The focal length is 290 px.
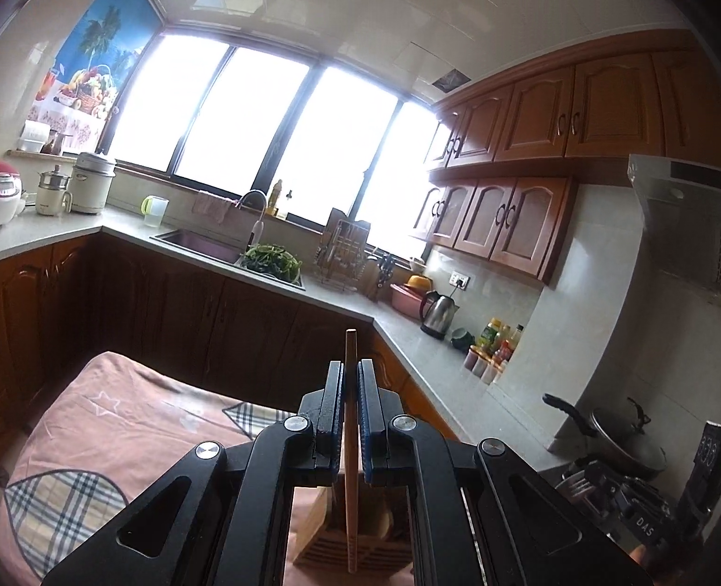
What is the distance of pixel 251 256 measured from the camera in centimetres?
142.6

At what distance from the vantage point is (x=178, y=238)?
136.1 cm

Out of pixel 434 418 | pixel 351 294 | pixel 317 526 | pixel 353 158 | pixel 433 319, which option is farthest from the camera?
pixel 353 158

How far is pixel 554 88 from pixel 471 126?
0.61 metres

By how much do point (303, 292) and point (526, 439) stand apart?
1.09 metres

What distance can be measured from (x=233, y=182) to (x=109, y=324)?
1.22 meters

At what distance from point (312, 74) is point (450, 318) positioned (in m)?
1.89

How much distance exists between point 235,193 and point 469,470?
2028mm

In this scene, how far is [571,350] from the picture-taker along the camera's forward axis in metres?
0.73

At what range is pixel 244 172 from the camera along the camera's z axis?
1735 millimetres

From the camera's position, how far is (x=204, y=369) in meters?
1.26

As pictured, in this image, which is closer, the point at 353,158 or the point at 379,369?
the point at 379,369

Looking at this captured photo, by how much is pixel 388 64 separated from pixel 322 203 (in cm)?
110.8

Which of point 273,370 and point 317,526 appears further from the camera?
point 273,370

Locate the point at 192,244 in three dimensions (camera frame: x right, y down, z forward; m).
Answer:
(-0.940, -0.275, 1.413)

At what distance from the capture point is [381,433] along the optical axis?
7.7cm

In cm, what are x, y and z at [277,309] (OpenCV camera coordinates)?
(-37.6, 7.5, 127.1)

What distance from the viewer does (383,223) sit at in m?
2.09

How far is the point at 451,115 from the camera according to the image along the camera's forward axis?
160.2cm

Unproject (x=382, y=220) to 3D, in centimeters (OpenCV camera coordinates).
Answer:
(16.7, -53.2, 208.5)

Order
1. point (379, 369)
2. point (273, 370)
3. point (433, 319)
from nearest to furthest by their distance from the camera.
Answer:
1. point (379, 369)
2. point (273, 370)
3. point (433, 319)

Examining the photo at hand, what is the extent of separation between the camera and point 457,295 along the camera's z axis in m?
1.74

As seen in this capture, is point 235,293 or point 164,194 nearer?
point 235,293
